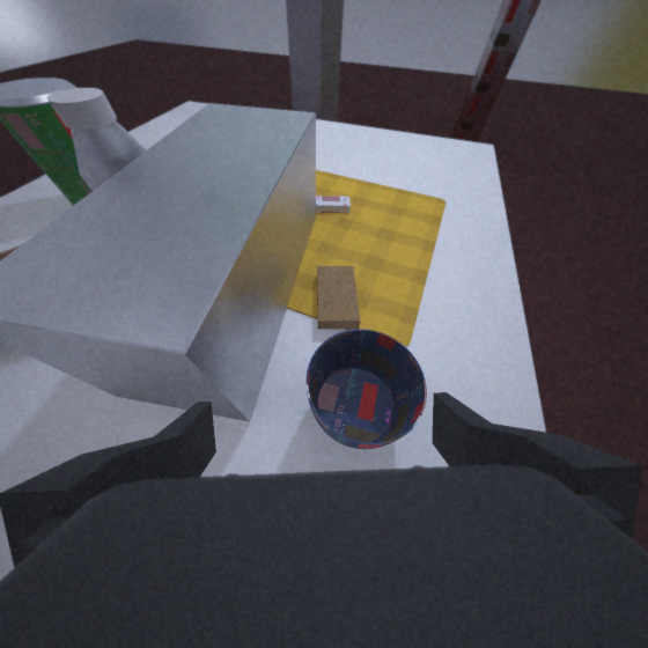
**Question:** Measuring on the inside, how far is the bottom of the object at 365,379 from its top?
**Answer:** 5 cm

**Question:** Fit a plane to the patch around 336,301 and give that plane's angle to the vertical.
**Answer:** 90 deg

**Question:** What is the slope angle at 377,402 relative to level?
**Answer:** 0 deg

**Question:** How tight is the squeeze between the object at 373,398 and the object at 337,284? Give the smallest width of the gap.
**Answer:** 4 cm

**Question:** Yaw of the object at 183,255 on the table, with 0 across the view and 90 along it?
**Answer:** 80 deg

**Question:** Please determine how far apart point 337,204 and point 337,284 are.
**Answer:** 14 cm

